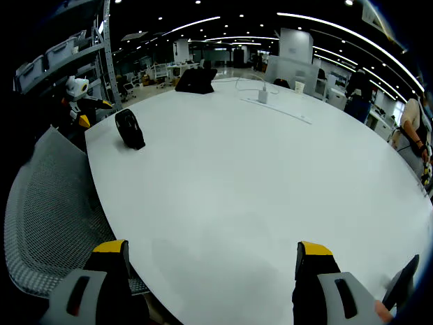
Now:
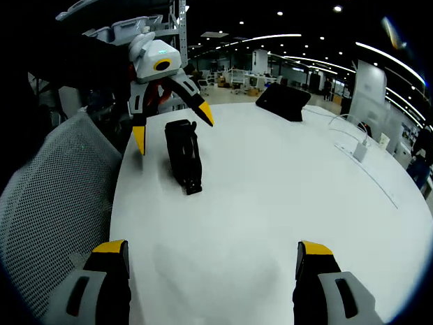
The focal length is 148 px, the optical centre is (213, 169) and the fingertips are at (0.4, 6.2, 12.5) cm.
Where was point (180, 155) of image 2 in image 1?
[128, 127]
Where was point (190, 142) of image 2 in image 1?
[132, 118]
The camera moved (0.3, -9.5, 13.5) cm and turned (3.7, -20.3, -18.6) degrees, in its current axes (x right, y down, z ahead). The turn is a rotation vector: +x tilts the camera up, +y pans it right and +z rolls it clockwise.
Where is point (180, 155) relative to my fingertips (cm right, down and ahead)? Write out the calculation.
Same point in image 1: (128, 127)
Lens distortion: too large to triangulate
Estimated depth ~ 20.9 cm
Right of the camera = (x - centre x) * depth / focal length = (180 - 213) * 20.9 / 148 = -4.7 cm
Down from the camera = (y - centre y) * depth / focal length = (155 - 169) * 20.9 / 148 = -2.0 cm
From the fingertips = (right, down, depth) - fingertips = (-4.7, -2.0, 20.9) - (0.4, 6.2, 12.5) = (-5.1, -8.2, 8.4) cm
Between the fingers? no
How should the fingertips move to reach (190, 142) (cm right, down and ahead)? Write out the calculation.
Same point in image 1: (132, 118)
Lens distortion: too large to triangulate
Estimated depth ~ 20.9 cm
Right of the camera ~ -3.3 cm
Down from the camera ~ -4.0 cm
From the fingertips = (right, down, depth) - fingertips = (-3.3, -4.0, 20.9) - (0.4, 6.2, 12.5) = (-3.7, -10.2, 8.4) cm
Between the fingers? no
